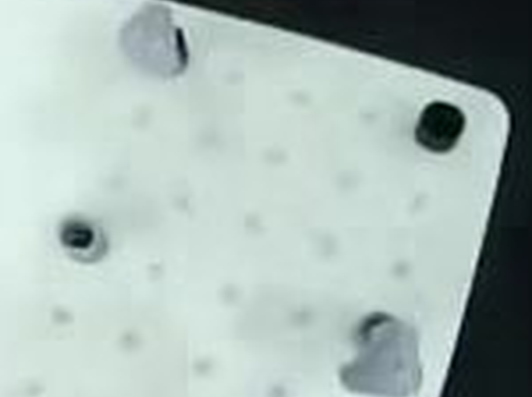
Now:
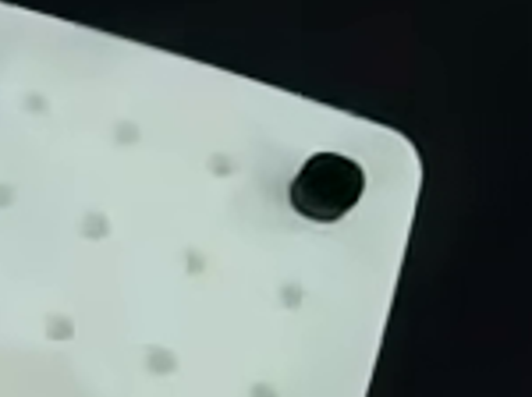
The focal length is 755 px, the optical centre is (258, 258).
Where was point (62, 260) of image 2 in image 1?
[256, 179]
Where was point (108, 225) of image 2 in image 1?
[286, 156]
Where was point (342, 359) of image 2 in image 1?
[455, 247]
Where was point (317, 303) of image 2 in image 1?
[436, 206]
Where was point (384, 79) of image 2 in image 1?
[487, 56]
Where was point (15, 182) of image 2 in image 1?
[220, 129]
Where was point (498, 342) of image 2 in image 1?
out of view
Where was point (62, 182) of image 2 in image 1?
[254, 127]
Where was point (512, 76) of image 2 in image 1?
out of view
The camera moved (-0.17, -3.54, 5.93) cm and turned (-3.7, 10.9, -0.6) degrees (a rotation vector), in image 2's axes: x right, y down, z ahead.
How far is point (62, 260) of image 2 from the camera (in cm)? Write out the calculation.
Match in image 1: (256, 179)
Lens distortion: too large to triangulate
Depth by eye ≈ 14.0 cm
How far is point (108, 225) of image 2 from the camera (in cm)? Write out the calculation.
Match in image 1: (286, 156)
Lens distortion: small
With the camera's turn undone = (286, 156) rotated by (3.7, -10.9, 0.6) degrees = (142, 104)
Disparity in y = 104 - 225 = -121 px
Pixels from centre = 104 - 258 = -154 px
Depth = (focal length · move down - pixels from centre · move ahead) / disparity = (755 · (-3.54) - (-154) · 5.93) / (-121) = (-2672.7 - (-913.22)) / (-121) = -1759.48 / (-121) = 14.5 cm
